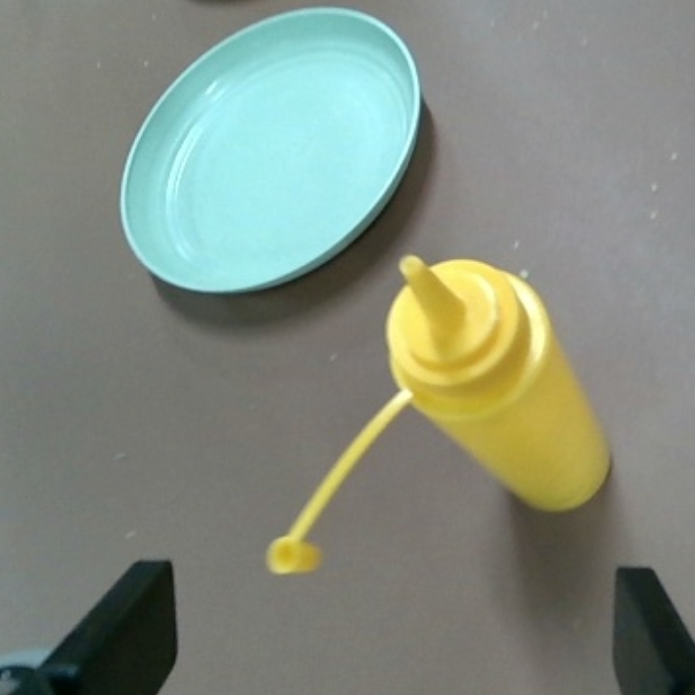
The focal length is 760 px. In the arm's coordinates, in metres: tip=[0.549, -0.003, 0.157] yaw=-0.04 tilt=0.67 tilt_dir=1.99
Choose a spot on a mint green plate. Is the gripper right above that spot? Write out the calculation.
Mint green plate: at (272, 153)
Spot straight below the gripper: (557, 629)
Gap right in the image ≈ -0.154 m
Gap up in the image ≈ 0.276 m
Image right, in the arm's axes = (cos(yaw), sin(yaw)) = (cos(-0.04), sin(-0.04)) = (0.999, -0.040)
Image up, in the arm's axes = (-sin(yaw), cos(yaw)) = (0.040, 0.999)
Move = gap right × image right + gap up × image up = -0.154 × (0.999, -0.040) + 0.276 × (0.040, 0.999) = (-0.143, 0.282) m
Target = tip + move = (0.549, -0.003) + (-0.143, 0.282) = (0.406, 0.279) m
Length of the move = √((-0.143)² + 0.282²) = 0.316 m
Lined up (within 0.02 m)? 0.316 ≥ 0.02, so no
